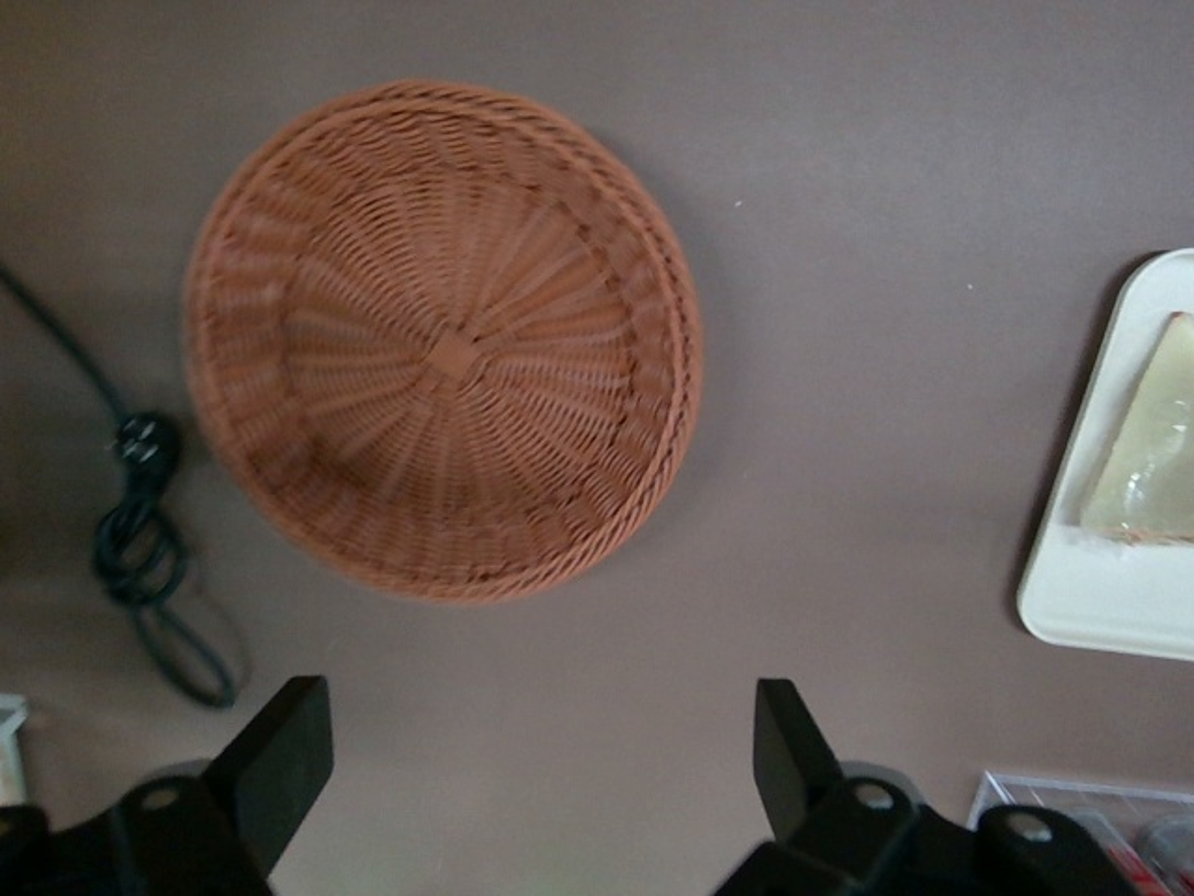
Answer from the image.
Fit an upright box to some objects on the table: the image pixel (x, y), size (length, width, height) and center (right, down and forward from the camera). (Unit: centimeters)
brown wicker basket: [446, 342], [28.2, 28.0, 5.9], [-8.6, -5.3, 43.3] cm

